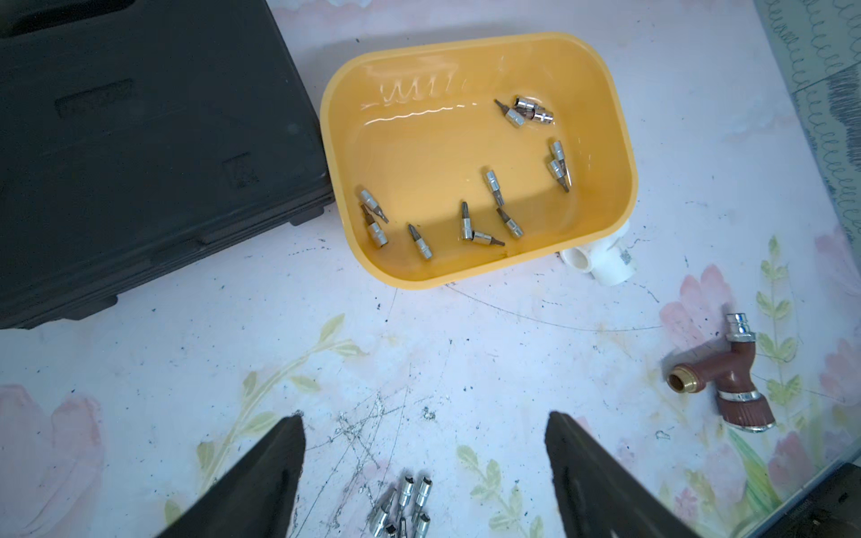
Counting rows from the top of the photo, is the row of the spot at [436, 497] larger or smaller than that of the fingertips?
Larger.
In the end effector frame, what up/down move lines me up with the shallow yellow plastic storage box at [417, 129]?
Up: 2.5 in.
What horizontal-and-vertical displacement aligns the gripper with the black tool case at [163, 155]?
Left: 6.4 in and up: 2.3 in.
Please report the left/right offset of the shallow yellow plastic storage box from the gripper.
Left: 0.3 in.
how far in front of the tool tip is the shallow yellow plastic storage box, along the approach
9.6 in.
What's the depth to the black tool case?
7.4 in.
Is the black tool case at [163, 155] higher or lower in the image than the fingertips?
Higher.
